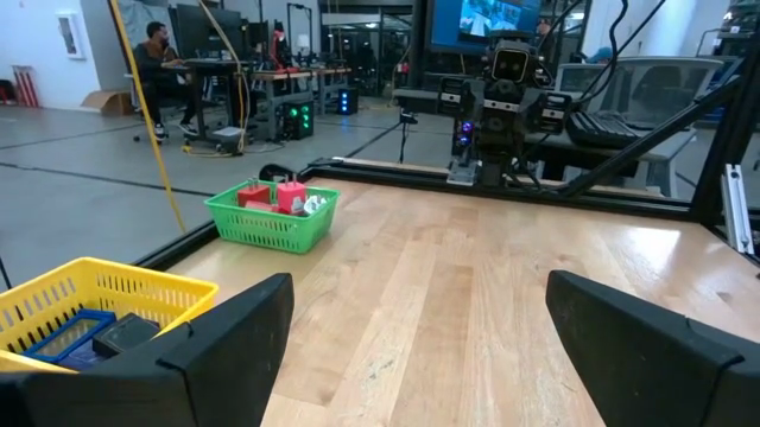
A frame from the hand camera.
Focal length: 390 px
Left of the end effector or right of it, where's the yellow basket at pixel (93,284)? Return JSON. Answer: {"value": "left"}
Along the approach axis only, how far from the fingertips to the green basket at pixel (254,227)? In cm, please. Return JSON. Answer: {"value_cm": 36.9}
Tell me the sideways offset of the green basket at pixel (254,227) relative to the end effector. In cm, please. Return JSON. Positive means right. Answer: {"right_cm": -17.9}
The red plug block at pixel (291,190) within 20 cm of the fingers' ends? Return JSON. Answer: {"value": false}
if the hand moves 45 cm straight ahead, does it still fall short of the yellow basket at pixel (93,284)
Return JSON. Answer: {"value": false}
